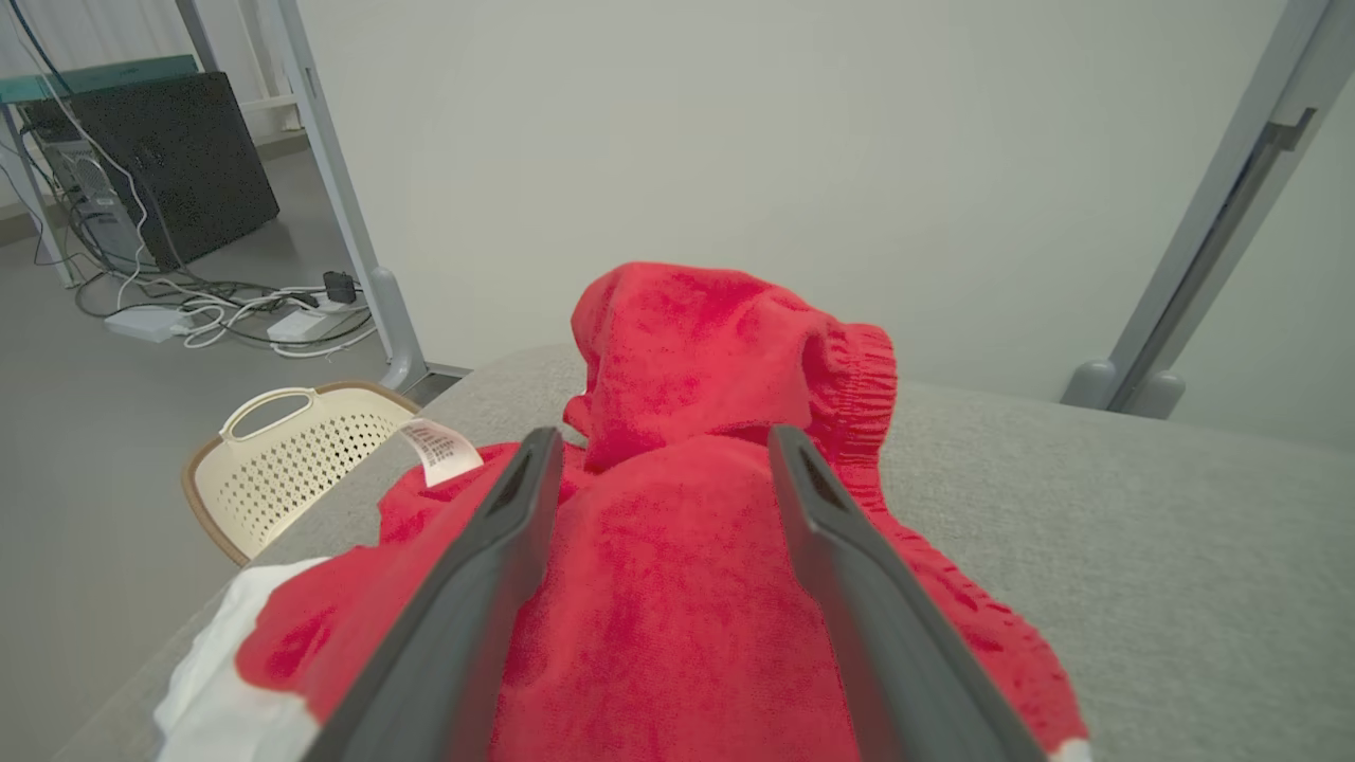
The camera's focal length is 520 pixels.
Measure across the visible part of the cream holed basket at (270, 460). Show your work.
Actual size ≈ 24.7 cm
Endpoints: (200, 523), (360, 382)
Size in the image = sqrt((360 - 200)^2 + (523 - 382)^2) = 213 px
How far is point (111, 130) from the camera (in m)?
1.155
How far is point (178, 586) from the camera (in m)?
0.634
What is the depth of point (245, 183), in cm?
156.4
